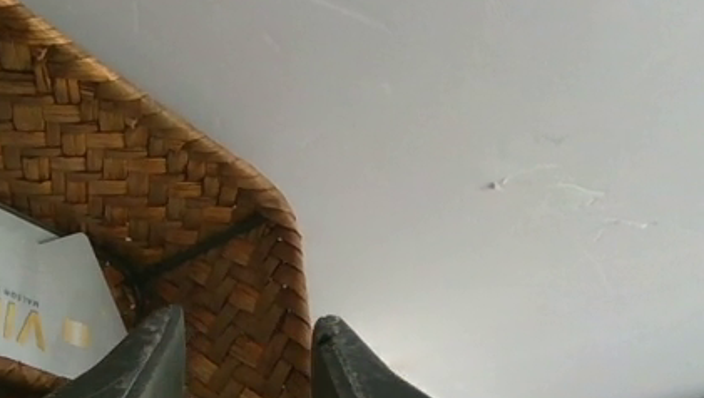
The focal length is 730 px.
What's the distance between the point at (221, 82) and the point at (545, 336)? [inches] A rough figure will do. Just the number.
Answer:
11
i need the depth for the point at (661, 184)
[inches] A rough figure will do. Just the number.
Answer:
12
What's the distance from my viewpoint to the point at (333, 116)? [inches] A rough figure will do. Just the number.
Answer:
10
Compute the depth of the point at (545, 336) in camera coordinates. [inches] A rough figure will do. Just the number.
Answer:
17
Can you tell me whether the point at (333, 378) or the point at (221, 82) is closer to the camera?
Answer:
point at (333, 378)
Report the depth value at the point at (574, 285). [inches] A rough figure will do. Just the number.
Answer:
15
